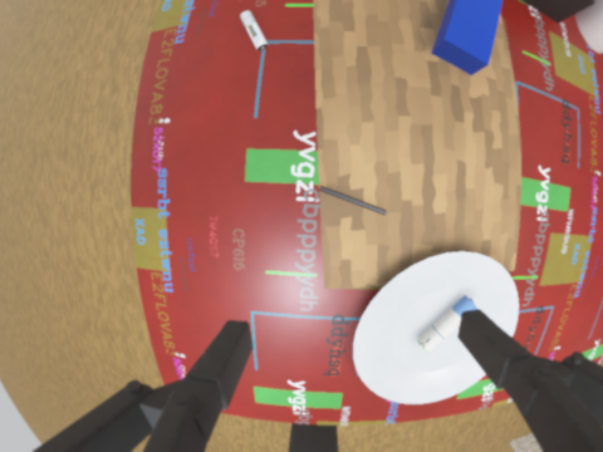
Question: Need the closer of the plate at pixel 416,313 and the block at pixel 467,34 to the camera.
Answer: The block

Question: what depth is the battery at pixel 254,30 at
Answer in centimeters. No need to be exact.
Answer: 19 cm

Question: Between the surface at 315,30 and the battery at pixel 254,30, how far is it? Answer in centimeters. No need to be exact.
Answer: 5 cm

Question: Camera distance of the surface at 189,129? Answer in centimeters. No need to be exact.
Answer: 22 cm

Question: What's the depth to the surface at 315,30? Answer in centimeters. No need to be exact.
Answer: 20 cm

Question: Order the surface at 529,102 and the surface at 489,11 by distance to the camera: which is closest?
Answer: The surface at 489,11

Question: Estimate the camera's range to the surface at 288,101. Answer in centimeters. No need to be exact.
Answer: 21 cm

